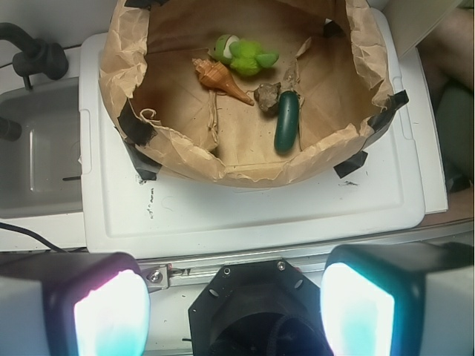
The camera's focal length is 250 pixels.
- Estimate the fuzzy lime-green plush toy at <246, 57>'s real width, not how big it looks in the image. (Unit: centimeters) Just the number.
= 4
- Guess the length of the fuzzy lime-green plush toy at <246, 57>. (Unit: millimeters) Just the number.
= 65
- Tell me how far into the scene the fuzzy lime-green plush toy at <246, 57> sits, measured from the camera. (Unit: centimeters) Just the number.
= 27
